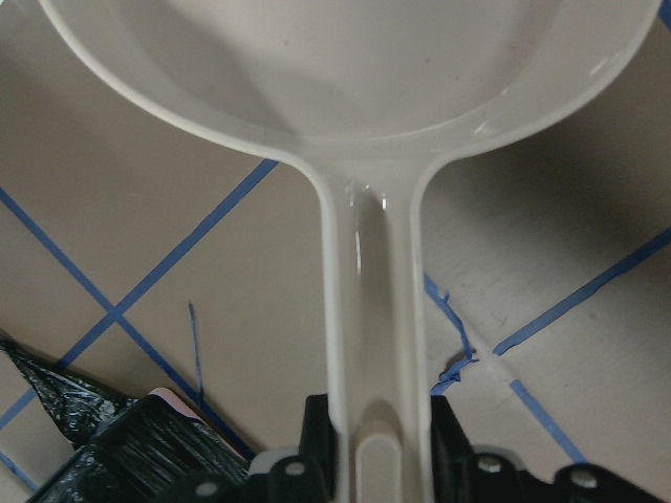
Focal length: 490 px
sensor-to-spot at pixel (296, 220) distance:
39.4 cm.
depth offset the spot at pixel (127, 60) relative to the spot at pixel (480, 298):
-20.2 cm.
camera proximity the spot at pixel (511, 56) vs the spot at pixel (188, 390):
The spot at pixel (511, 56).
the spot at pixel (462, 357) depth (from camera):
40.5 cm.
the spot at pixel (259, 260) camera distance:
40.9 cm.
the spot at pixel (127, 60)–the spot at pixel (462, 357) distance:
32.8 cm.
